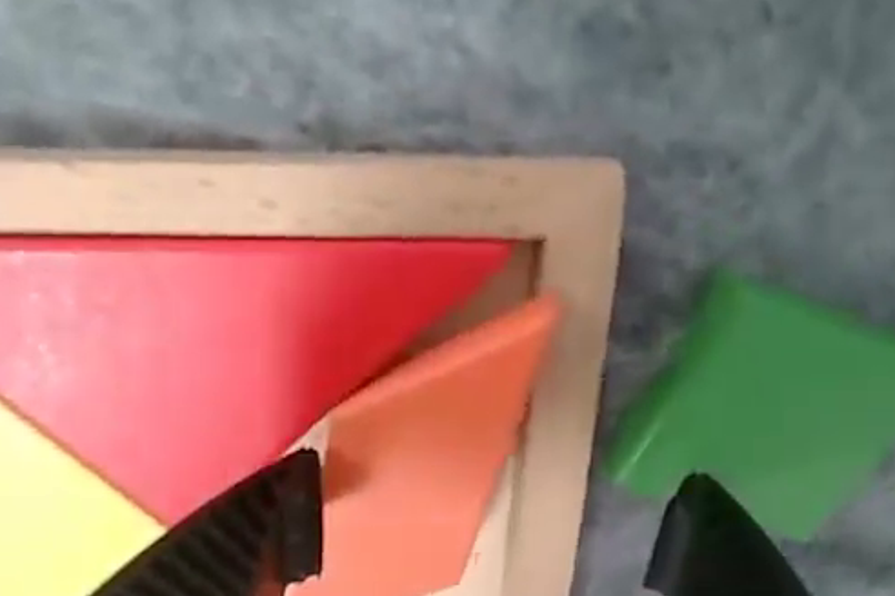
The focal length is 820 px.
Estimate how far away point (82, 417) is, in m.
0.126
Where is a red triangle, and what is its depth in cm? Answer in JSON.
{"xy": [173, 358], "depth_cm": 12.2}
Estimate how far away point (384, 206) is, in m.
0.113
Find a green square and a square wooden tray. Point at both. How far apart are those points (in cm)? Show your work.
Green square: at (783, 398), depth ≈ 12.1 cm
Square wooden tray: at (561, 204), depth ≈ 11.2 cm
Gap across the image ≈ 4.4 cm
Depth gap = 12.1 − 11.2 = 0.9 cm
Distance = √(gap across the image² + depth gap²) = √(4.4² + 0.9²) = 4.5 cm
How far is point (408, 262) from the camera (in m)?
0.115
